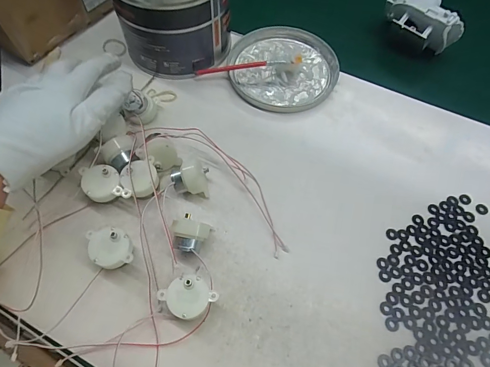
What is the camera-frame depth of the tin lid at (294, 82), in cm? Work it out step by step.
Edges: (226, 62), (339, 62)
Real size across the view ≈ 13.6 cm
Apparent size = 339 - 226 = 113 px
Focal length ≈ 320 px
Distance = focal length * real size / apparent size = 320 * 13.6 / 113 = 38.5 cm
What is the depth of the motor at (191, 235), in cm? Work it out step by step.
Edges: (173, 220), (205, 239)
Real size across the view ≈ 3.2 cm
Apparent size = sqrt((205 - 173)^2 + (239 - 220)^2) = 37 px
Distance = focal length * real size / apparent size = 320 * 3.2 / 37 = 27.7 cm
